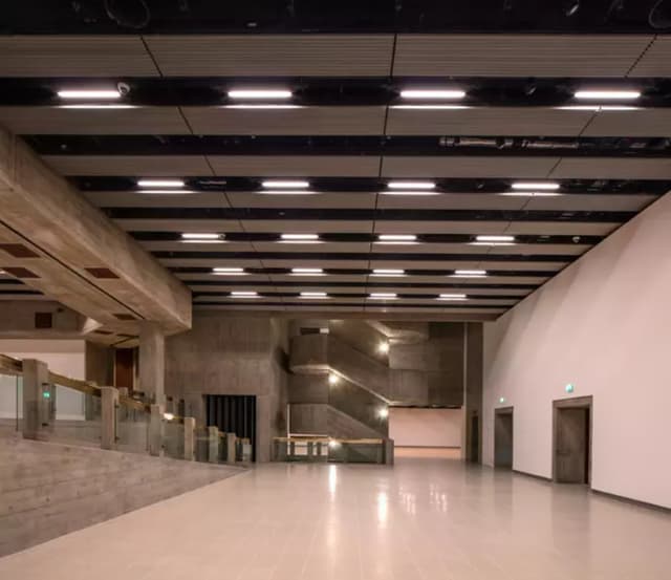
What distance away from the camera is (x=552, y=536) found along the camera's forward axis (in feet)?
25.9

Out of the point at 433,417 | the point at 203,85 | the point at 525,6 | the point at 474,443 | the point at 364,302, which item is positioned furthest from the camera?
the point at 433,417

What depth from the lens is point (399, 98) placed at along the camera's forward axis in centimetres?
746

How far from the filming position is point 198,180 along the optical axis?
10.5m

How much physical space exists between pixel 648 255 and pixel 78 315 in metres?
17.0

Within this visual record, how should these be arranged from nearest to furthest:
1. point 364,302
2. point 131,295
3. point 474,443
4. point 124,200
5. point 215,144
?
point 215,144
point 124,200
point 131,295
point 364,302
point 474,443

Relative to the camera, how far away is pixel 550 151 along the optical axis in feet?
29.7

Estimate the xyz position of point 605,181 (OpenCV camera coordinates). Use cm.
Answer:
(396, -158, 1038)

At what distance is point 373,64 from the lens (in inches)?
267

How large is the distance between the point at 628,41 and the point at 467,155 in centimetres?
297

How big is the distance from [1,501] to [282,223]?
22.4 ft

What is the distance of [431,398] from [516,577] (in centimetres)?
2516

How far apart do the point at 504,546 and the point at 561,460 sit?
368 inches

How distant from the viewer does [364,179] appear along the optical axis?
10.4m

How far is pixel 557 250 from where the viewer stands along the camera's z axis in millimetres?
13938

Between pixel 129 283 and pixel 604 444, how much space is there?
31.2 feet

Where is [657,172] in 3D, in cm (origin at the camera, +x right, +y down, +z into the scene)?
(439, -160, 962)

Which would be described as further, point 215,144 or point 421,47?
point 215,144

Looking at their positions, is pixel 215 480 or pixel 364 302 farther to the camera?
pixel 364 302

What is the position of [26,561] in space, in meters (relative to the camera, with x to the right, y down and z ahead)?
(-2.57, 2.26, 5.89)

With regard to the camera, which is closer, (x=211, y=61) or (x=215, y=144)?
(x=211, y=61)

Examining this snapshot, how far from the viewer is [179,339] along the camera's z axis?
892 inches

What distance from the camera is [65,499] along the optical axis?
8.56 metres
